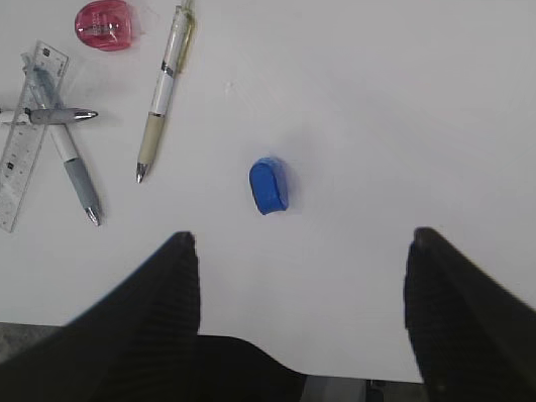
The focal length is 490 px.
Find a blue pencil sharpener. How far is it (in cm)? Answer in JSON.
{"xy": [269, 186], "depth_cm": 33.9}
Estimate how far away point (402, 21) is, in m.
0.358
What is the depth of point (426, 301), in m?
0.102
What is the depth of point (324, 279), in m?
0.368
